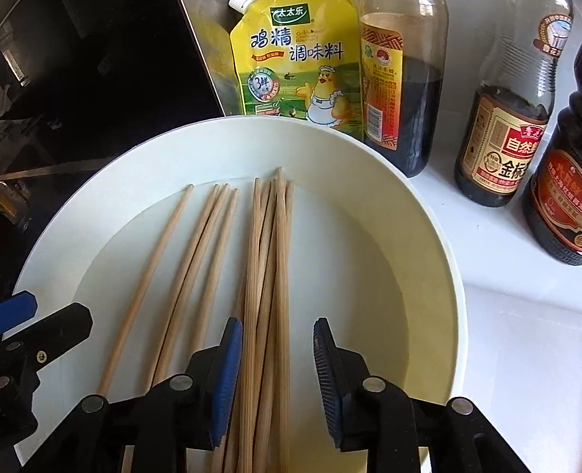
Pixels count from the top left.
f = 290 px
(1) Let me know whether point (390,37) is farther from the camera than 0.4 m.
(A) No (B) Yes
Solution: (A)
